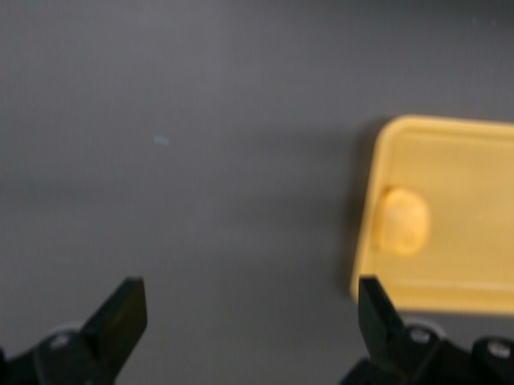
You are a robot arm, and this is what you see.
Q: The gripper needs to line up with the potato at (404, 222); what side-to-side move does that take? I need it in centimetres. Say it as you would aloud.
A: Right seventeen centimetres
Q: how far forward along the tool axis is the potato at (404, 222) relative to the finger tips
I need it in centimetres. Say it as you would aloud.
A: Twenty-eight centimetres
